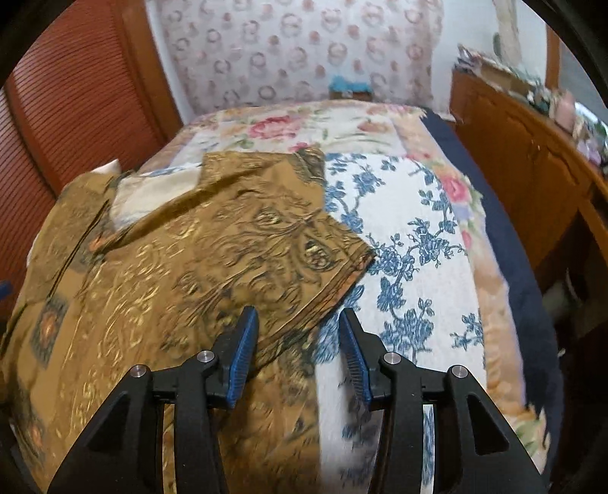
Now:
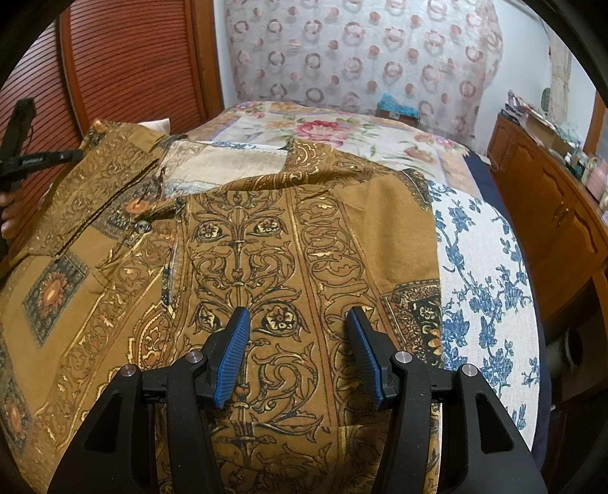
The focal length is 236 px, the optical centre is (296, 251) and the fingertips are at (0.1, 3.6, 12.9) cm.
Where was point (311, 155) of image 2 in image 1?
[219, 164]
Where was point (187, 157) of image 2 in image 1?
[131, 192]
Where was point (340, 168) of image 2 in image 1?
[240, 169]
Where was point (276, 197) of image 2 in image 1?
[192, 211]
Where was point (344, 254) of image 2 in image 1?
[247, 245]
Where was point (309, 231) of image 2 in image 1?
[218, 233]
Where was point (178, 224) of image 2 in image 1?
[123, 251]
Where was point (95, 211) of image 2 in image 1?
[69, 255]
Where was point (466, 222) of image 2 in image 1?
[374, 183]
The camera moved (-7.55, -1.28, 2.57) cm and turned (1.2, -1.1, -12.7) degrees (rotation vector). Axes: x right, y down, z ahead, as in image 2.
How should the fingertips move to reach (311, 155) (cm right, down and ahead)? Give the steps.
Match in image 1: (219, 164)
Lens distortion: too large to triangulate
Depth ≈ 22.4 cm
Right of the camera ≈ 1.5 cm
Down from the camera ≈ -9.8 cm
Offset = (right, down, depth) - fingertips = (1.5, -9.8, 22.4) - (0.1, 3.6, 12.9) = (1.4, -13.4, 9.5) cm
Would closing now pinch that exact spot? no
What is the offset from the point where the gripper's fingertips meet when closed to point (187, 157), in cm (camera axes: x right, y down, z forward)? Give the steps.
Match in image 1: (131, 192)
Lens distortion: too large to triangulate
Depth ≈ 25.9 cm
Right of the camera ≈ -13.8 cm
Down from the camera ≈ -12.0 cm
Offset = (right, down, depth) - fingertips = (-13.8, -12.0, 25.9) - (0.1, 3.6, 12.9) = (-13.9, -15.6, 13.0) cm
Would closing now pinch that exact spot? no
